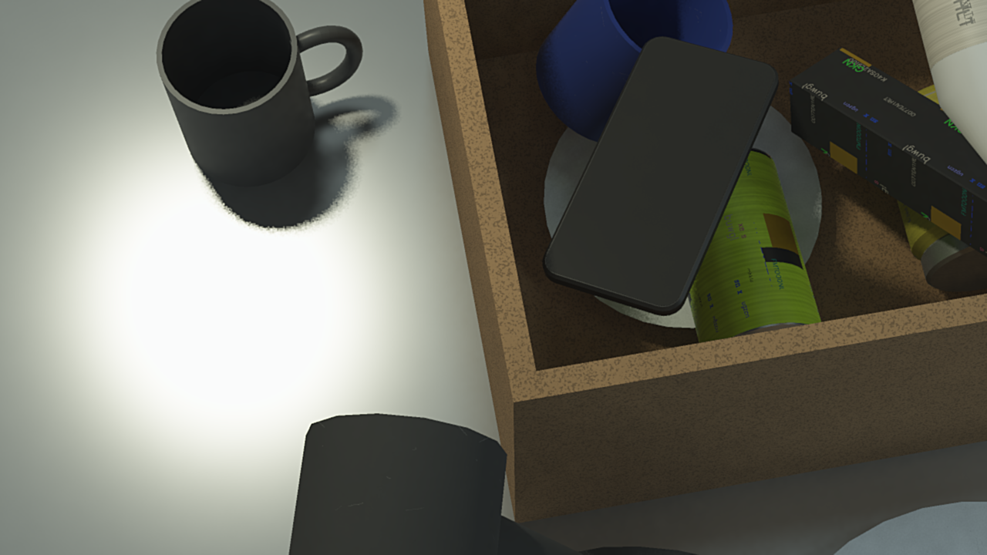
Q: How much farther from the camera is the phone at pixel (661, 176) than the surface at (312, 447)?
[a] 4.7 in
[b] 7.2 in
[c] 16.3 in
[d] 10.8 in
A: b
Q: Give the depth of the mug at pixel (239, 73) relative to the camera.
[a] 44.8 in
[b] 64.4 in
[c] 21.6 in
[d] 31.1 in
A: a
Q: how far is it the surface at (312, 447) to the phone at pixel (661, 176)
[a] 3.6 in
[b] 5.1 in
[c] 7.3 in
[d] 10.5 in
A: d
